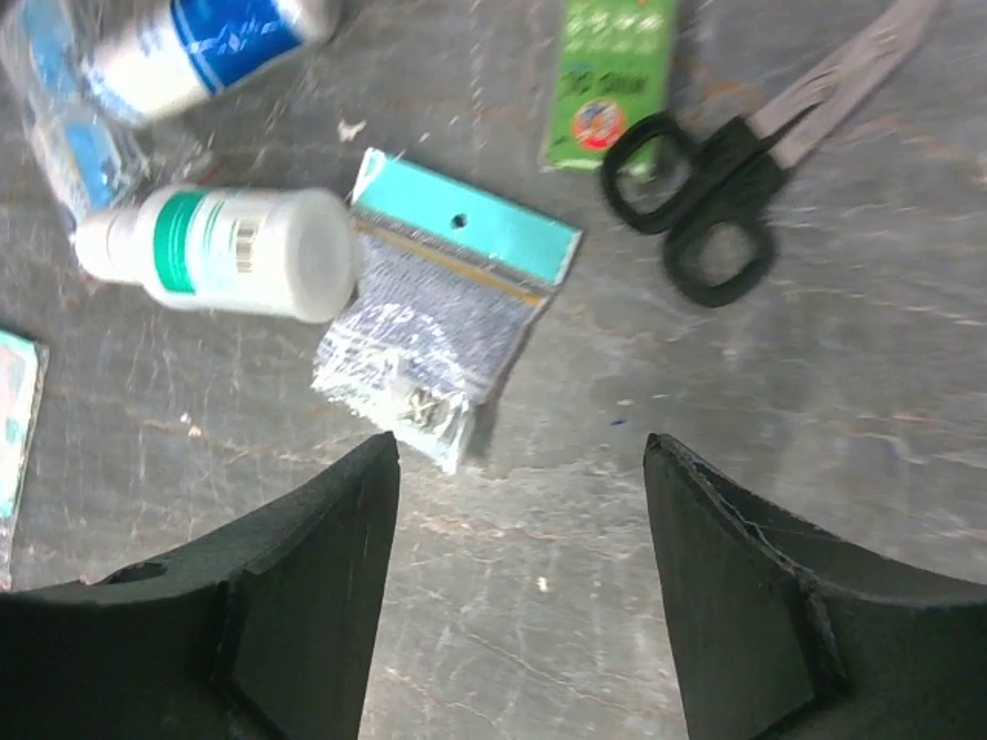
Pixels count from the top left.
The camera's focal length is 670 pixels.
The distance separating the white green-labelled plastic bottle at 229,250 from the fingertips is 13.0 cm.
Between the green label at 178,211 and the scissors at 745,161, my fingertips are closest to the scissors.
